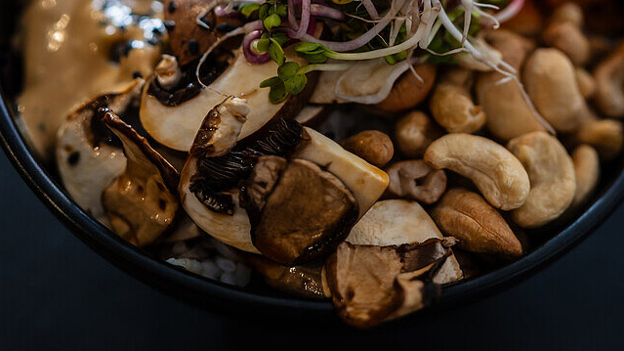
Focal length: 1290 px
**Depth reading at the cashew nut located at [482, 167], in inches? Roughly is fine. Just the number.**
12

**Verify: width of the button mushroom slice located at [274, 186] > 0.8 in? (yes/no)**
Yes

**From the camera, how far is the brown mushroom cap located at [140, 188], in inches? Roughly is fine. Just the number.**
12

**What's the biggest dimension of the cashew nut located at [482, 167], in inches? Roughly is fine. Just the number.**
1

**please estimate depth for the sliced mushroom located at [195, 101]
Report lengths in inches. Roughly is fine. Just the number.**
12

